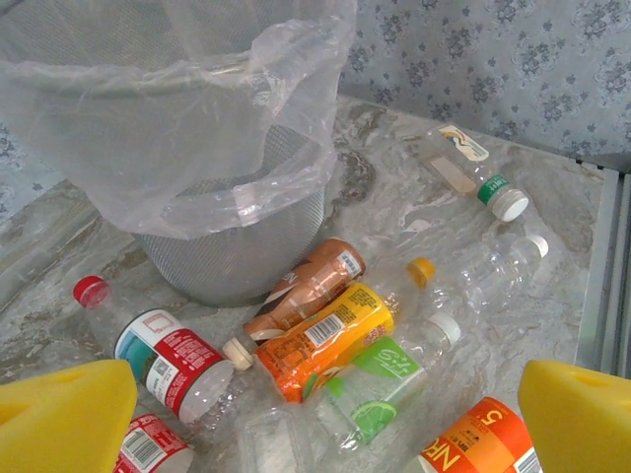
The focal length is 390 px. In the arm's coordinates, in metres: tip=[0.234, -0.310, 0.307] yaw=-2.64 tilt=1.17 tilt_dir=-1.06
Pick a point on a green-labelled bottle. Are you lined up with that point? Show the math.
Green-labelled bottle: at (380, 379)
Going straight down, the gripper lands: below the picture
Offset right in the picture ≈ 0.037 m
Offset up in the picture ≈ 0.088 m
Picture right, in the arm's axes = (cos(yaw), sin(yaw)) = (cos(-2.64), sin(-2.64)) = (-0.877, -0.481)
Picture up, in the arm's axes = (-sin(yaw), cos(yaw)) = (0.481, -0.877)
Move = offset right × picture right + offset up × picture up = 0.037 × (-0.877, -0.481) + 0.088 × (0.481, -0.877) = (0.010, -0.095) m
Target = tip + move = (0.234, -0.310) + (0.010, -0.095) = (0.244, -0.405) m
Length of the move = √(0.010² + (-0.095)²) = 0.096 m
Lined up (within 0.02 m)? 0.096 ≥ 0.02, so no
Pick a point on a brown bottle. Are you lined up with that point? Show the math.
Brown bottle: at (306, 287)
Going straight down, the gripper lands: below the picture
Offset right in the picture ≈ -0.027 m
Offset up in the picture ≈ 0.179 m
Picture right, in the arm's axes = (cos(yaw), sin(yaw)) = (cos(-2.64), sin(-2.64)) = (-0.877, -0.481)
Picture up, in the arm's axes = (-sin(yaw), cos(yaw)) = (0.481, -0.877)
Move = offset right × picture right + offset up × picture up = -0.027 × (-0.877, -0.481) + 0.179 × (0.481, -0.877) = (0.110, -0.144) m
Target = tip + move = (0.234, -0.310) + (0.110, -0.144) = (0.344, -0.454) m
Length of the move = √(0.110² + (-0.144)²) = 0.181 m
Lined up (within 0.02 m)? 0.181 ≥ 0.02, so no
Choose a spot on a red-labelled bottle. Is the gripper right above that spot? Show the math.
Red-labelled bottle: at (163, 349)
Going straight down, the gripper lands: below the picture
Offset right in the picture ≈ -0.150 m
Offset up in the picture ≈ 0.113 m
Picture right, in the arm's axes = (cos(yaw), sin(yaw)) = (cos(-2.64), sin(-2.64)) = (-0.877, -0.481)
Picture up, in the arm's axes = (-sin(yaw), cos(yaw)) = (0.481, -0.877)
Move = offset right × picture right + offset up × picture up = -0.150 × (-0.877, -0.481) + 0.113 × (0.481, -0.877) = (0.186, -0.027) m
Target = tip + move = (0.234, -0.310) + (0.186, -0.027) = (0.420, -0.337) m
Length of the move = √(0.186² + (-0.027)²) = 0.188 m
Lined up (within 0.02 m)? 0.188 ≥ 0.02, so no
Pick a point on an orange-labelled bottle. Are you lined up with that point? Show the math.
Orange-labelled bottle: at (330, 340)
Going straight down, the gripper lands: below the picture
Offset right in the picture ≈ -0.004 m
Offset up in the picture ≈ 0.122 m
Picture right, in the arm's axes = (cos(yaw), sin(yaw)) = (cos(-2.64), sin(-2.64)) = (-0.877, -0.481)
Picture up, in the arm's axes = (-sin(yaw), cos(yaw)) = (0.481, -0.877)
Move = offset right × picture right + offset up × picture up = -0.004 × (-0.877, -0.481) + 0.122 × (0.481, -0.877) = (0.062, -0.105) m
Target = tip + move = (0.234, -0.310) + (0.062, -0.105) = (0.296, -0.415) m
Length of the move = √(0.062² + (-0.105)²) = 0.122 m
Lined up (within 0.02 m)? 0.122 ≥ 0.02, so no
